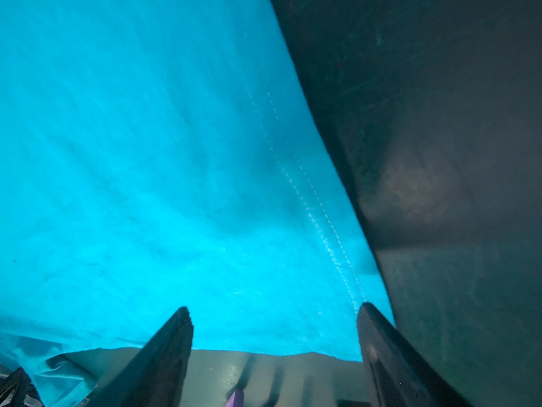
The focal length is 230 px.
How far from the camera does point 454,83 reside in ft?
0.231

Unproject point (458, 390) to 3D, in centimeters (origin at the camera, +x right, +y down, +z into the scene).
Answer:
(11.3, 10.4, 14.3)

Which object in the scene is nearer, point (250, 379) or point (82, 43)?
point (82, 43)

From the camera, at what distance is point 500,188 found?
0.271 feet

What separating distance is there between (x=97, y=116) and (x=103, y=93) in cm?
1.1

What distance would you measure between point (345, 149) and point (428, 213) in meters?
0.043

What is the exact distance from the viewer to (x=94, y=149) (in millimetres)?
107

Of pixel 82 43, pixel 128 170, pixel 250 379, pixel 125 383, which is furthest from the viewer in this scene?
pixel 250 379

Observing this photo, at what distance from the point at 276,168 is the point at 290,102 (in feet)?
0.081

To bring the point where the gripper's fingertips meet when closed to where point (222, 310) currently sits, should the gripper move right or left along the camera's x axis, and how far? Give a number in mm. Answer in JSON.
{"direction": "left", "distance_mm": 31}

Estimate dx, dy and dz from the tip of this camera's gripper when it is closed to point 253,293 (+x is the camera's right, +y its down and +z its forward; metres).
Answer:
(-0.009, 0.004, 0.041)

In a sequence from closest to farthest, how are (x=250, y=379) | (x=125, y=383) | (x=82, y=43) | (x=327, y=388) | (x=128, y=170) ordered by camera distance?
(x=125, y=383) → (x=82, y=43) → (x=128, y=170) → (x=327, y=388) → (x=250, y=379)

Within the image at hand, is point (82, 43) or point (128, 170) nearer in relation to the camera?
point (82, 43)

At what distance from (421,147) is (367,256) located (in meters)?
0.049

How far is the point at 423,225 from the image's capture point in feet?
0.315

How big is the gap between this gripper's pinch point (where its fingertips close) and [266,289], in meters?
0.037

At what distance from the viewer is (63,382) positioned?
0.281 metres

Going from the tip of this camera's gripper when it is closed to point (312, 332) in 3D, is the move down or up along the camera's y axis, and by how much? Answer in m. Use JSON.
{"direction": "down", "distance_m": 0.028}

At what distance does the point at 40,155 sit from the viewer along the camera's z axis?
117mm

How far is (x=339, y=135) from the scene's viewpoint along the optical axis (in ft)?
0.280

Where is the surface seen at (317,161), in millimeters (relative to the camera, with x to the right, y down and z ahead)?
(18, -16, 89)

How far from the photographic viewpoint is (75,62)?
88 mm

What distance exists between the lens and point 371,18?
0.067m

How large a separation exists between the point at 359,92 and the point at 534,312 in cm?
12.2

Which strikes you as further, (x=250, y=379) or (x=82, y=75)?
(x=250, y=379)

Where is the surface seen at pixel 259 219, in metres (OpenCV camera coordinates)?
(-0.005, 0.007, 0.109)

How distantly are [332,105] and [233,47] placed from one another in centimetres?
3.9
